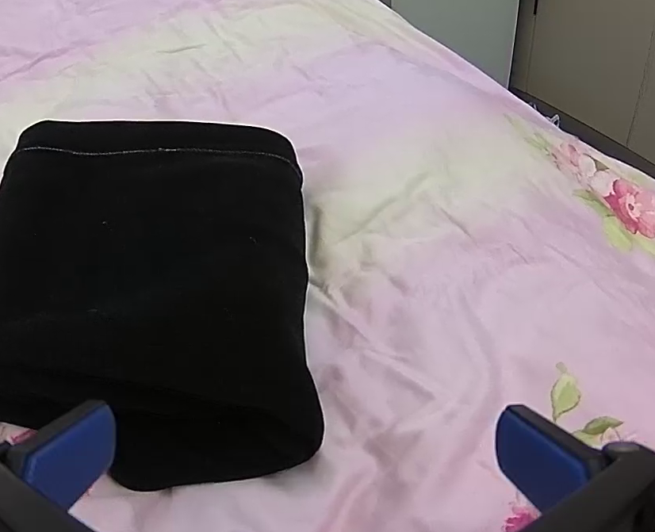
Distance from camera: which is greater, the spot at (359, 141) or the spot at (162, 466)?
the spot at (359, 141)
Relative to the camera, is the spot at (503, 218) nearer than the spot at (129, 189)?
no
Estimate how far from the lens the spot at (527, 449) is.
11.5cm
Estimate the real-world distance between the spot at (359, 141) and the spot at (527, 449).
48.1cm
